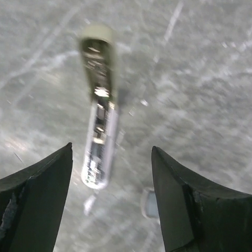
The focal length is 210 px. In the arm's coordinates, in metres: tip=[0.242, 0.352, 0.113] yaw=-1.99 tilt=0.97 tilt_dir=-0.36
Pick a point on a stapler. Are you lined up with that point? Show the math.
Stapler: at (98, 131)
Spot straight below the gripper: (122, 147)
Offset right in the image ≈ -0.024 m
Offset up in the image ≈ 0.018 m
Image right, in the arm's axes = (cos(yaw), sin(yaw)) = (cos(-1.99), sin(-1.99)) = (-0.407, -0.913)
Image up, in the arm's axes = (-sin(yaw), cos(yaw)) = (0.913, -0.407)
Move = offset right × image right + offset up × image up = -0.024 × (-0.407, -0.913) + 0.018 × (0.913, -0.407) = (0.026, 0.015) m
Goal = tip + move = (0.242, 0.352) + (0.026, 0.015) = (0.268, 0.367) m
Distance to move = √(0.026² + 0.015²) = 0.030 m
Lined up (within 0.02 m)? 0.030 ≥ 0.02, so no
